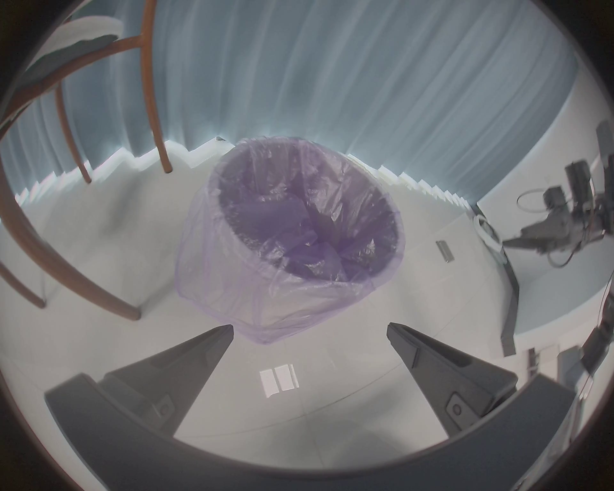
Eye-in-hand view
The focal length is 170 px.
1. Tell me the distance between the surface at [348, 287] and the surface at [334, 164]. Measure in centimetres. Leave out the unit.
18.8
2. Report the depth value at the surface at [321, 110]. Measure in centimetres. Leave out the unit.
47.4
3. I want to know how far the surface at [220, 385] is from the camera. Measure in centimetres. Leave out the unit.
21.8
4. Figure out whether the surface at [348, 287] or the surface at [290, 345] is nearer the camera.
surface at [348, 287]
